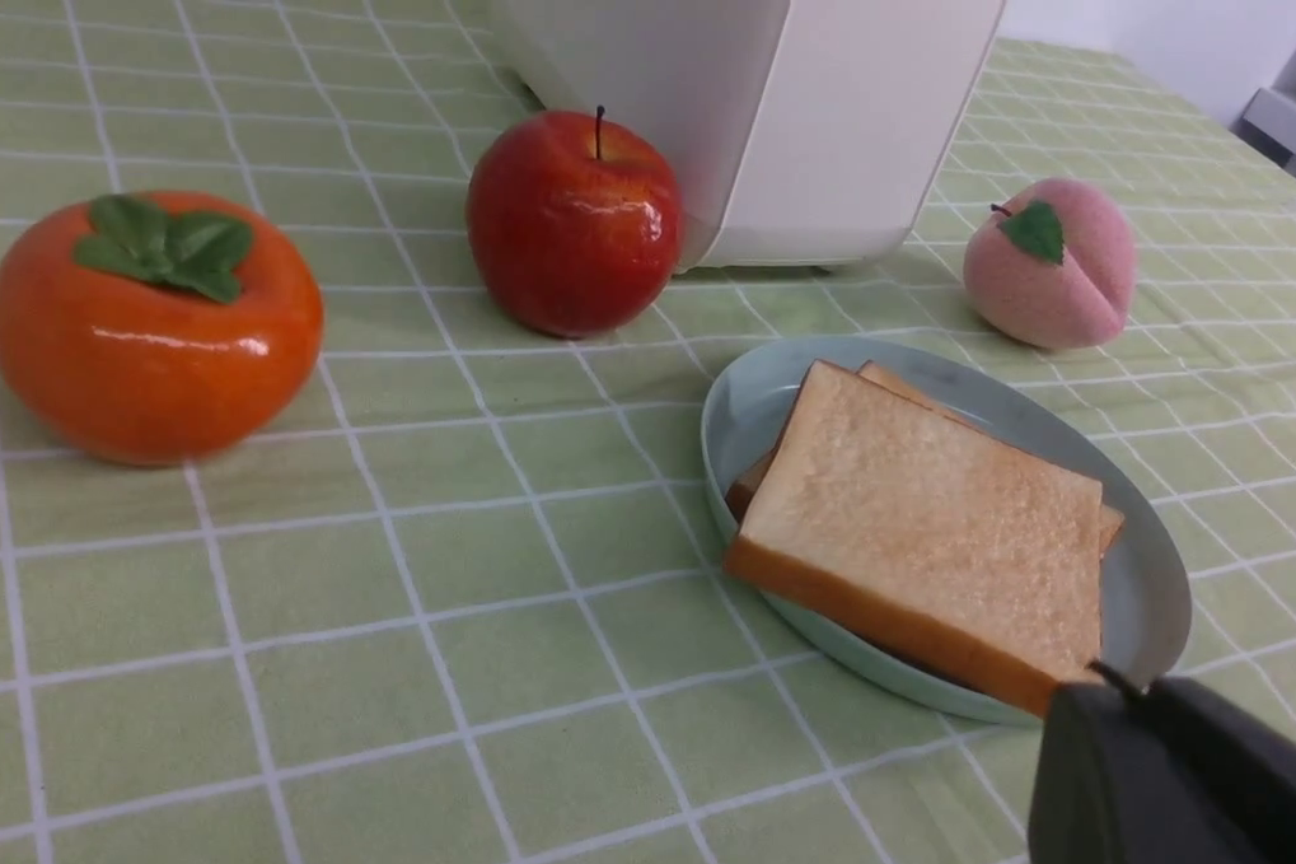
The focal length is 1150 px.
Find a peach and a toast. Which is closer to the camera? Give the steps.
Peach: pixel (1047, 252), depth ≈ 51.2 cm
Toast: pixel (916, 529), depth ≈ 35.9 cm
Comparison: 35.9 < 51.2
Closer to the camera: toast
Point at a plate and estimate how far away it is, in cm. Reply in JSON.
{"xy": [753, 392], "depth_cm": 43.5}
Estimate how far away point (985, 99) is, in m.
0.826
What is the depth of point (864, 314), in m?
0.527
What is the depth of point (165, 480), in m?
0.322
